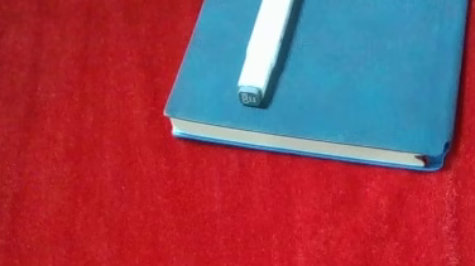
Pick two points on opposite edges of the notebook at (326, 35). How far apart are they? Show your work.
Actual span ≈ 15.8 cm
Edges: (196, 22), (462, 50)
Span in pixels = √((462 - 196)² + (50 - 22)²) = 267 px
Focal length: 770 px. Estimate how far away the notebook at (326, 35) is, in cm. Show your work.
Depth = focal length · actual span / span in pixels = 770 · 15.8 / 267 = 45.6 cm
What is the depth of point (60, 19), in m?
0.486
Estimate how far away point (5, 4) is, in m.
0.493
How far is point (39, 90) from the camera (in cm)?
45.6
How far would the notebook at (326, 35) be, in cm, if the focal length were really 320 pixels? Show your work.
Depth = focal length · actual span / span in pixels = 320 · 15.8 / 267 = 18.9 cm
